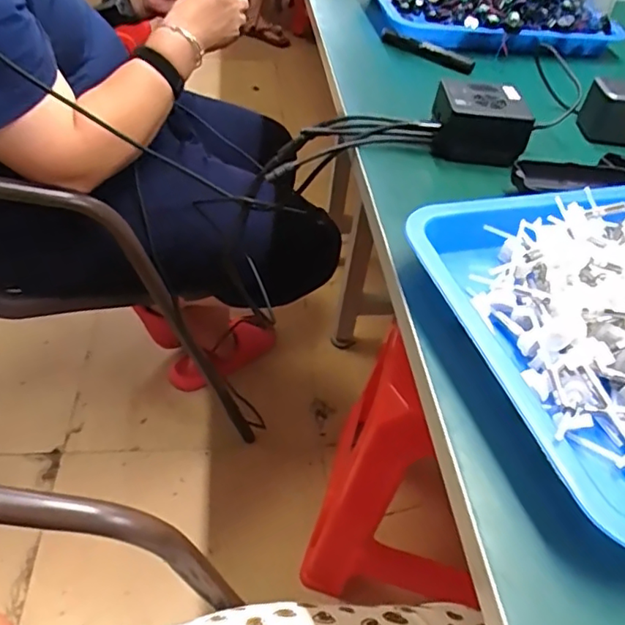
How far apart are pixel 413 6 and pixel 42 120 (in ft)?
1.82

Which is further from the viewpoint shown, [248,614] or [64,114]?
[64,114]

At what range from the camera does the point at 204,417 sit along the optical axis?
3.922ft

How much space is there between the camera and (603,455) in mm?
301

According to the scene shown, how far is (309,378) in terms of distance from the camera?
1304 millimetres

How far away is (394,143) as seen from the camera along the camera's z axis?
20.91 inches

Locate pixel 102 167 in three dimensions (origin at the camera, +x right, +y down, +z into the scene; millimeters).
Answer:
(-257, -177, 690)

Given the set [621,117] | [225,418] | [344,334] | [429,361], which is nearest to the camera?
[429,361]

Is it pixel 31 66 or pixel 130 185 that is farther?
pixel 130 185

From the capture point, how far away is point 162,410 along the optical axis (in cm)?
120.4

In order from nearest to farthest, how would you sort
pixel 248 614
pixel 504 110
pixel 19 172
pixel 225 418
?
1. pixel 248 614
2. pixel 504 110
3. pixel 19 172
4. pixel 225 418

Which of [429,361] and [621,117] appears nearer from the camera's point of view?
[429,361]

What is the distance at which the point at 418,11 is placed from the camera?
0.83 meters

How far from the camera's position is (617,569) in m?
0.27

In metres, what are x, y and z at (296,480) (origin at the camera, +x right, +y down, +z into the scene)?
(-0.032, 0.328, 1.103)

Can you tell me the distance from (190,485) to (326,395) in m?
0.36

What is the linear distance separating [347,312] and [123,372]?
0.53 m

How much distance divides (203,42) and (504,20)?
38.8 centimetres

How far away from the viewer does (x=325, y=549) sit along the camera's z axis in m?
0.89

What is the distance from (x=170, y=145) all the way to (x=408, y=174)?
55.8 centimetres

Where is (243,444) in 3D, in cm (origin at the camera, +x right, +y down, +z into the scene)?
(-14.2, 27.1, 115.8)

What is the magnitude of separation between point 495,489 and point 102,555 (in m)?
0.92

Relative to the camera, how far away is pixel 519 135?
0.51 metres
